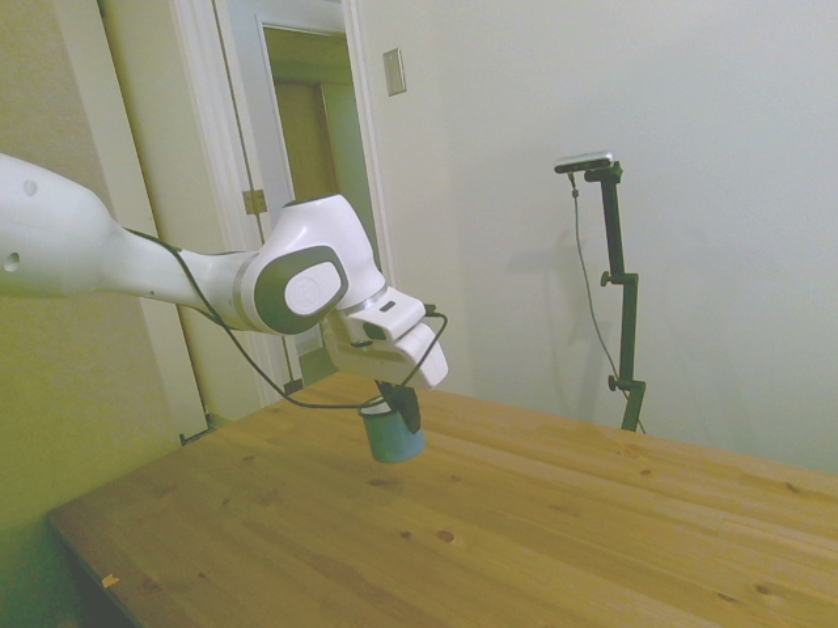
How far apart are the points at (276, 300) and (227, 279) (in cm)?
9.1
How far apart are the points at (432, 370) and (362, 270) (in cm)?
14.6
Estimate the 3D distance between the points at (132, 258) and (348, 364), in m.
0.305
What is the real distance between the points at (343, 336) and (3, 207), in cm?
35.4
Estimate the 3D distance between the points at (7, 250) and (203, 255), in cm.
23.4
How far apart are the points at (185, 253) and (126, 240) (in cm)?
7.8
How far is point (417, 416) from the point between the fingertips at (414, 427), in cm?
2.2
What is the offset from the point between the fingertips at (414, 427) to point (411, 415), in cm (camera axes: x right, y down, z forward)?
-0.3, -2.1, -2.2
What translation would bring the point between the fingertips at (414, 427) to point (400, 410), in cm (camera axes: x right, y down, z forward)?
-2.0, -2.9, -2.3
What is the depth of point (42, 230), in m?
0.385
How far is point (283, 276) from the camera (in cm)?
52.8
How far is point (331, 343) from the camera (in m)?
0.724
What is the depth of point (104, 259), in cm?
43.7
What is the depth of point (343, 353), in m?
0.718
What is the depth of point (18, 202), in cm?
37.5
